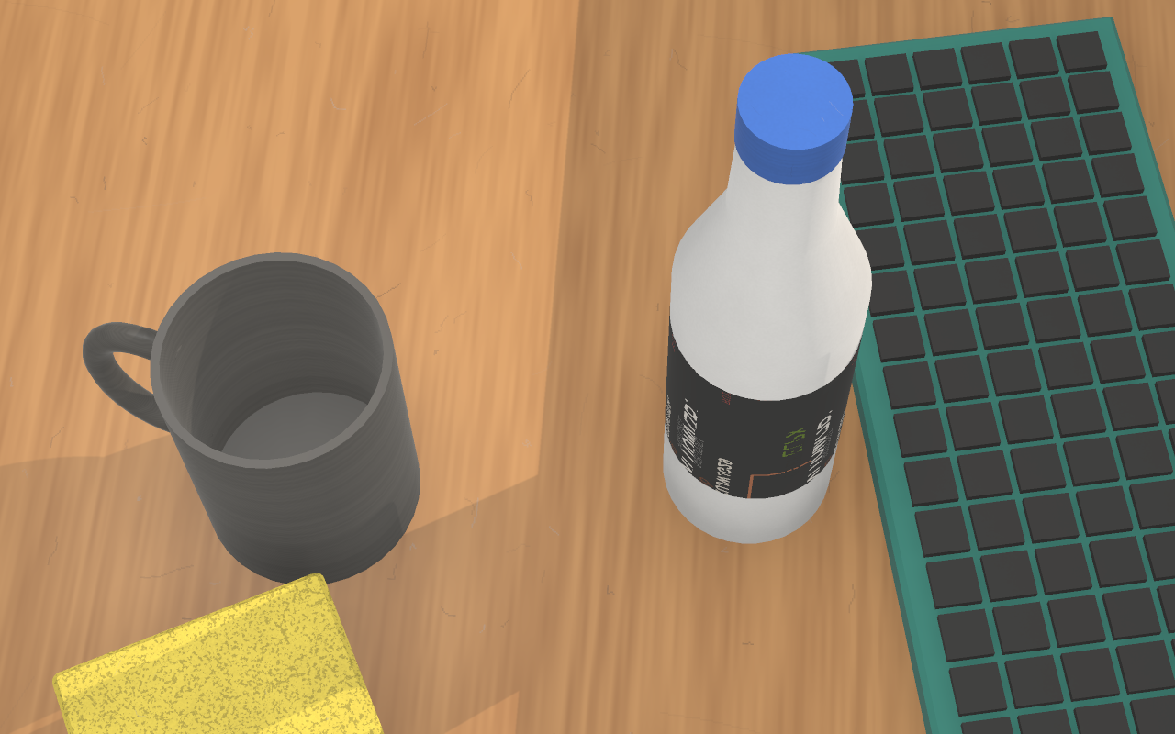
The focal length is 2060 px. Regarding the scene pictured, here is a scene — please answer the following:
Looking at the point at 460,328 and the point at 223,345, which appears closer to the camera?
the point at 223,345

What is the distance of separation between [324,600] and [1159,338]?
312 millimetres

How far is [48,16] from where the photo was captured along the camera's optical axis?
83.7cm

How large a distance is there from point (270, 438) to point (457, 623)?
0.322 feet

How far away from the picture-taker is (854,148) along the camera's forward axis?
782mm

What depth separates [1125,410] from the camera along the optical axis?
2.398ft

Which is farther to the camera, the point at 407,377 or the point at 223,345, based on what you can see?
the point at 407,377

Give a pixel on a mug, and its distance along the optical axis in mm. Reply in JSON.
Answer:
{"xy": [278, 395], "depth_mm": 750}

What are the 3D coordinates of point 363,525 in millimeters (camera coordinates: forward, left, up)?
(695, 76, -53)

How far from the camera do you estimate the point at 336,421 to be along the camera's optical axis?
0.748m

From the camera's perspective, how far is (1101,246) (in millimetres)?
762

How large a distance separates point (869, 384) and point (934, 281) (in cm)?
4.8

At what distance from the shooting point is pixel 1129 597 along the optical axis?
2.294 ft

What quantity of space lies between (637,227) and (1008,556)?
190mm

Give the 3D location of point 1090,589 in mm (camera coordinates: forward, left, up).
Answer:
(704, -171, -76)

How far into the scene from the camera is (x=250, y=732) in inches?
25.95

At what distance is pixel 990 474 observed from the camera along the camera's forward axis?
2.364 feet

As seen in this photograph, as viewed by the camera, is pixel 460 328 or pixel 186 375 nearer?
pixel 186 375
